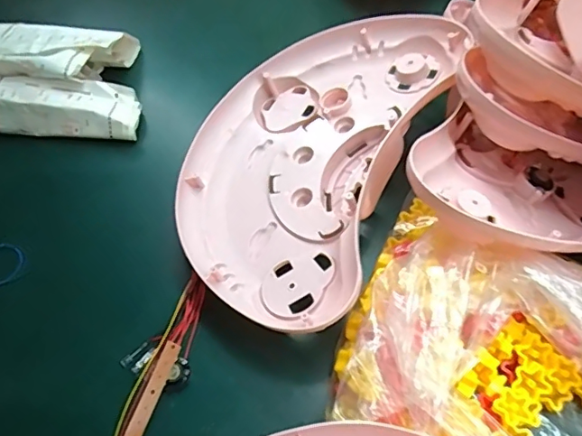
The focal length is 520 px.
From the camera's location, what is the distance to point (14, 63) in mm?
560

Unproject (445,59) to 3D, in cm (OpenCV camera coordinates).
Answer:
(15.2, -15.7, 51.2)

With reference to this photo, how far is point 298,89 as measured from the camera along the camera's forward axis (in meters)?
0.568

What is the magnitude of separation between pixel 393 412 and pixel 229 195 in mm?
257

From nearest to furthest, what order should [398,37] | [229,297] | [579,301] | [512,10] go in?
[579,301] < [229,297] < [512,10] < [398,37]

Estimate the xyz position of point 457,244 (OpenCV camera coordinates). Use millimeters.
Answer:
(132, 21, 413)

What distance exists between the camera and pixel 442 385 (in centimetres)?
35.2

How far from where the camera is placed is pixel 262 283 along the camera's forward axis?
44.2cm

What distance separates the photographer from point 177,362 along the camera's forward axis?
1.370ft

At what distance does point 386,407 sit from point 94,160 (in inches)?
15.23

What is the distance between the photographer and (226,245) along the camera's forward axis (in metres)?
0.477

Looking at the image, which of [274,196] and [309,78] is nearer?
[274,196]

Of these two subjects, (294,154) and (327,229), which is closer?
(327,229)

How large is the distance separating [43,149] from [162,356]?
28.7 cm

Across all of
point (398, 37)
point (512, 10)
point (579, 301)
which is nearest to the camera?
point (579, 301)

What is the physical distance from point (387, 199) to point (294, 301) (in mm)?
150

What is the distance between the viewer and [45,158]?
55.2cm

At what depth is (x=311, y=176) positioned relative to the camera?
0.490m

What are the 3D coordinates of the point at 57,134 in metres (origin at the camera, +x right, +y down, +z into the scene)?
(-0.250, -0.090, 0.549)

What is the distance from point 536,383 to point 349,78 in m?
0.346

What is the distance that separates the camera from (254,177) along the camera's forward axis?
527 mm

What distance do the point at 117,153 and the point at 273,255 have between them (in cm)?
22.2

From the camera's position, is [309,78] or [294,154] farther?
[309,78]
